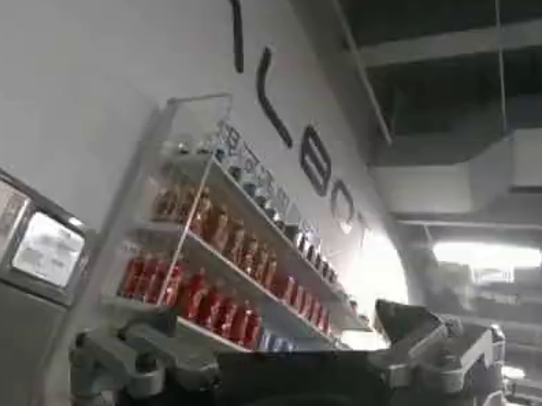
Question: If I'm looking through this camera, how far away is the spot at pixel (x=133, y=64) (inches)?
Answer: It's roughly 80.8 inches from the lens.

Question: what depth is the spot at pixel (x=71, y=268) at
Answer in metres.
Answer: Roughly 0.691 metres.

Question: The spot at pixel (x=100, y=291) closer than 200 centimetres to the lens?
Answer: Yes.

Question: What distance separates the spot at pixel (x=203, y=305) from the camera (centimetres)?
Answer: The spot at pixel (x=203, y=305) sits about 193.5 centimetres away.

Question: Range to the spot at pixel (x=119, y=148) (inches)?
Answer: About 76.8 inches from the camera.

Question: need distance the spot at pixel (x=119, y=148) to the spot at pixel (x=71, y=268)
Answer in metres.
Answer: Roughly 1.354 metres.

